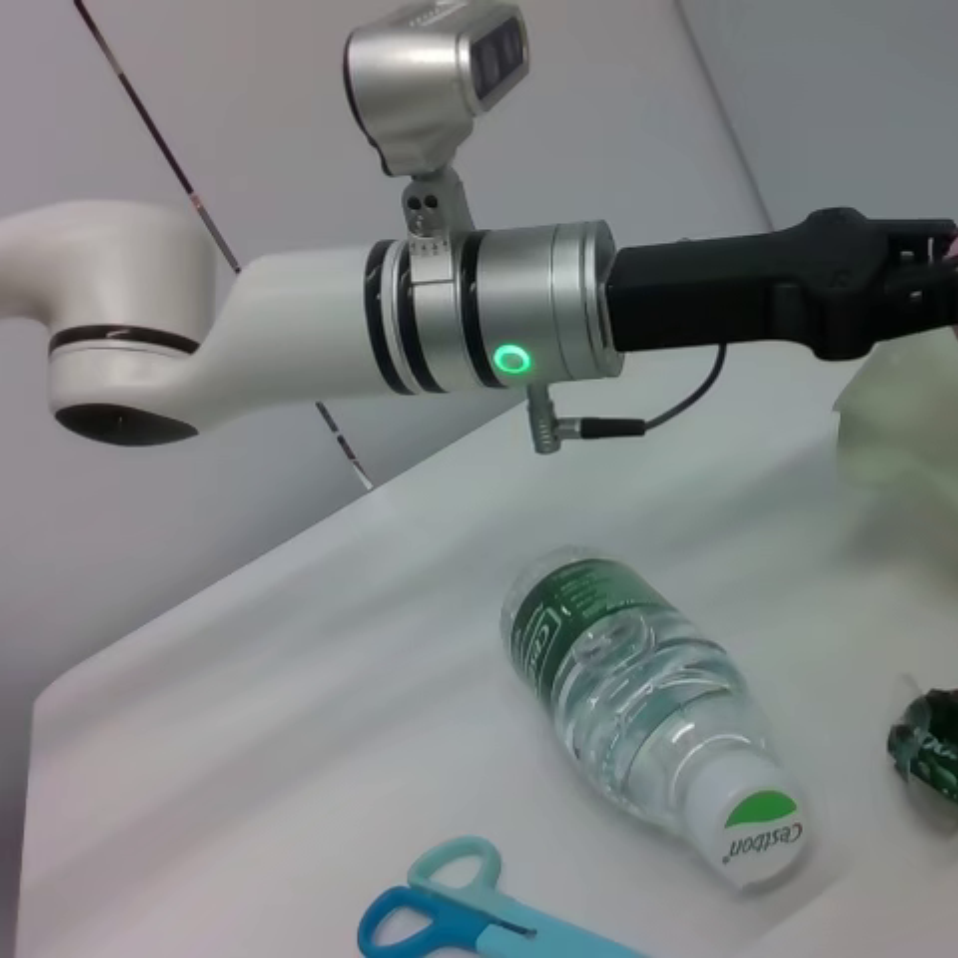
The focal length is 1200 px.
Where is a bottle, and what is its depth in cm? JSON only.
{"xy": [641, 699], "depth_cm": 36.1}
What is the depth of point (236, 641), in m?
0.681
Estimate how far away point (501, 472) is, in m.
0.746
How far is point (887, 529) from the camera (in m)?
0.493
